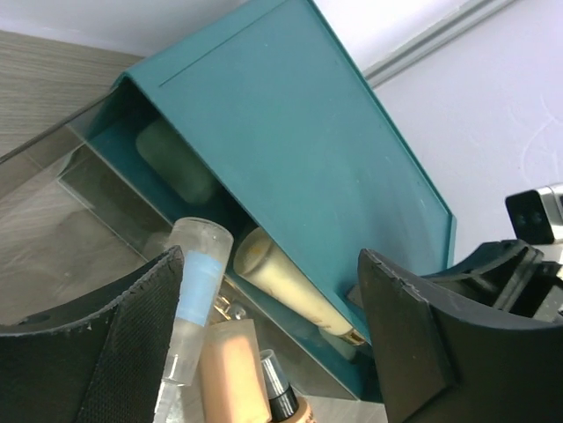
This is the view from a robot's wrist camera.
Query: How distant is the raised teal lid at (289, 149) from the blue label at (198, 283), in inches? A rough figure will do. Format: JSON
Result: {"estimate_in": 5}
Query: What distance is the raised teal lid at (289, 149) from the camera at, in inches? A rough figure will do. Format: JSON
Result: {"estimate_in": 10}
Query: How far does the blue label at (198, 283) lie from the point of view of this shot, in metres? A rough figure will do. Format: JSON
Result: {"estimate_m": 0.19}
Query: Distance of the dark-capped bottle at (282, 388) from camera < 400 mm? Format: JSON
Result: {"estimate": true}
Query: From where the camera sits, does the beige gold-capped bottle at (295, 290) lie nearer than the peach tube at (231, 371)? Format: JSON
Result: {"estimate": false}
